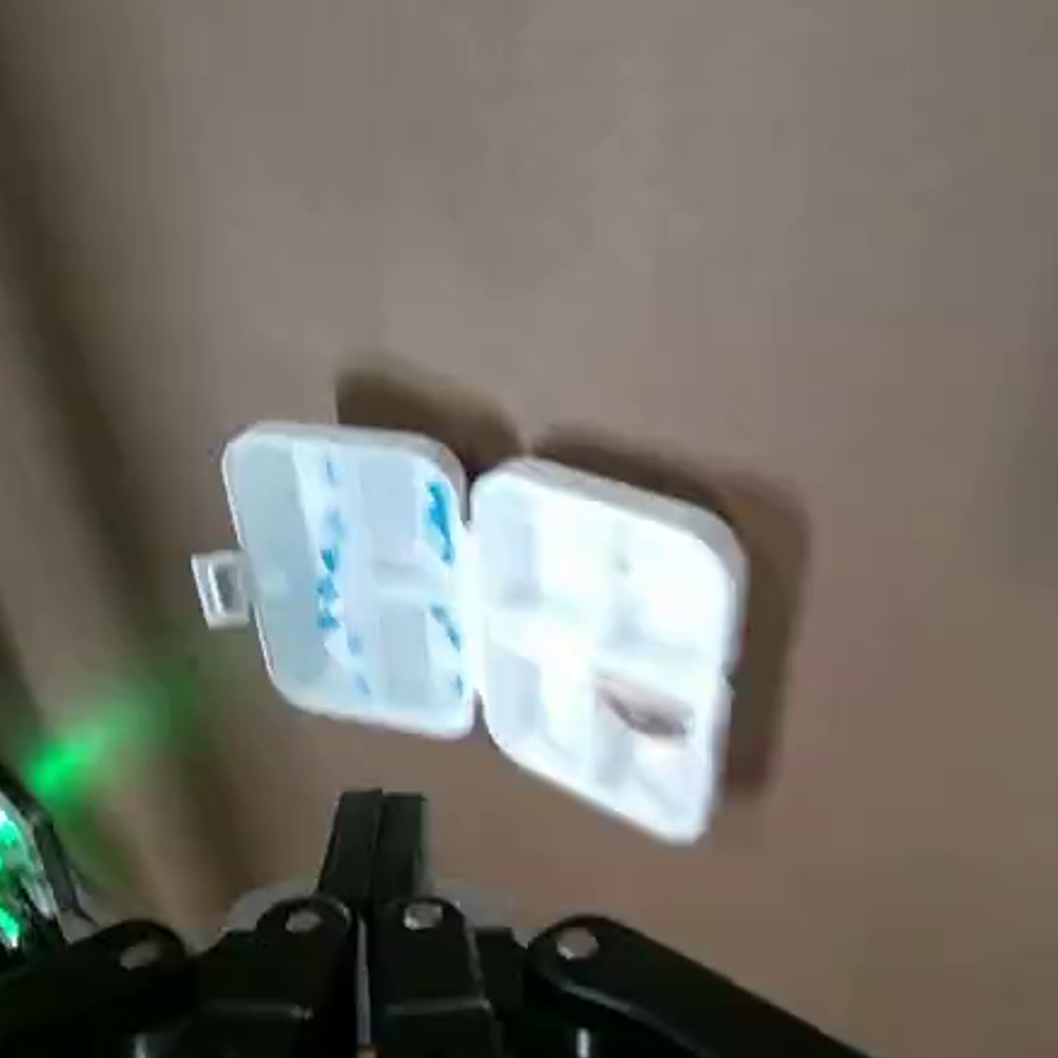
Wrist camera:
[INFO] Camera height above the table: 194 millimeters
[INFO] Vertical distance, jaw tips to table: 123 millimeters
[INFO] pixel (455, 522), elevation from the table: 17 millimeters
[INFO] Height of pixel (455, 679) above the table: 20 millimeters
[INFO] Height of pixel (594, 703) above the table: 16 millimeters
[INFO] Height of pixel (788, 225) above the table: 0 millimeters
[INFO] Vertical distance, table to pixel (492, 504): 17 millimeters
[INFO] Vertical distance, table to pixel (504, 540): 16 millimeters
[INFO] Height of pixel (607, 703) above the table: 16 millimeters
